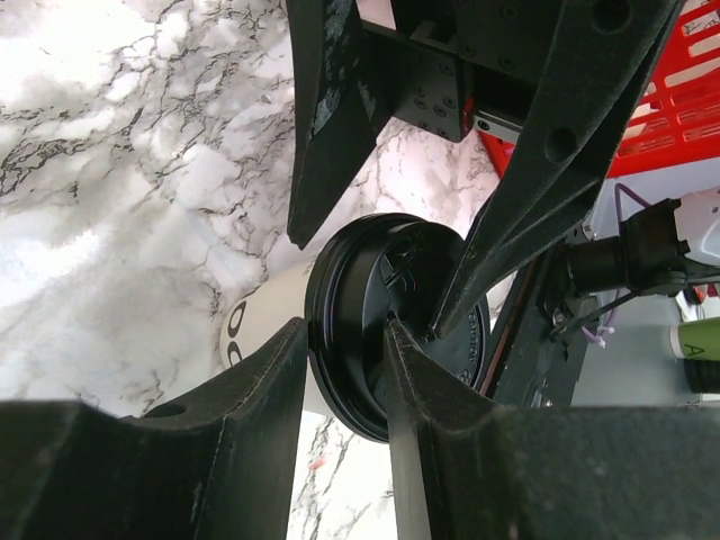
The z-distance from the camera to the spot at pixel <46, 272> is 0.189 m.
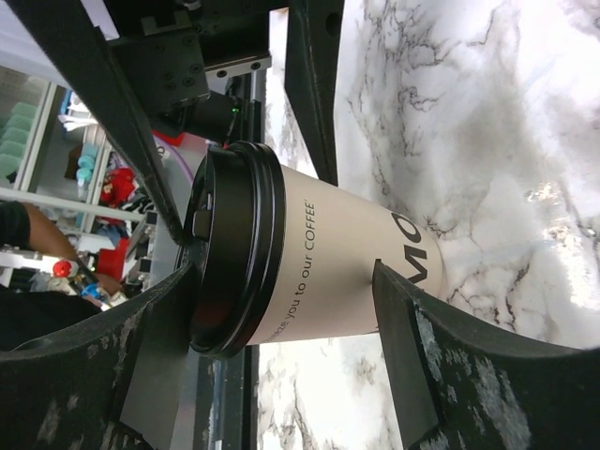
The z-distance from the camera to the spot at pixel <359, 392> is 0.221 m.
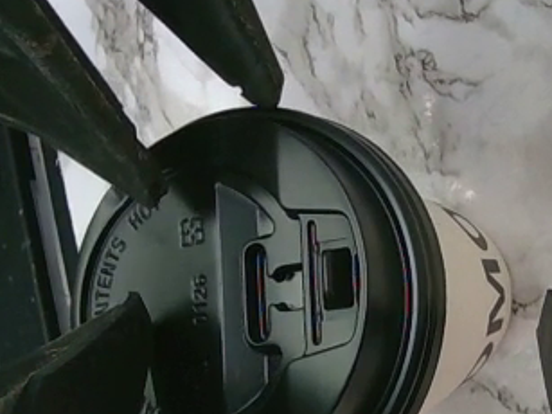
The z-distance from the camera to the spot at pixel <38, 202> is 0.392 m.
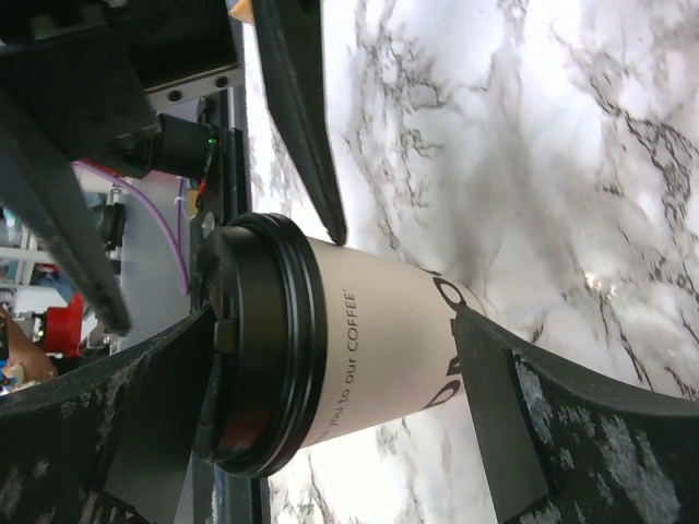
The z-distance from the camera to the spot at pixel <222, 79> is 0.180 m.
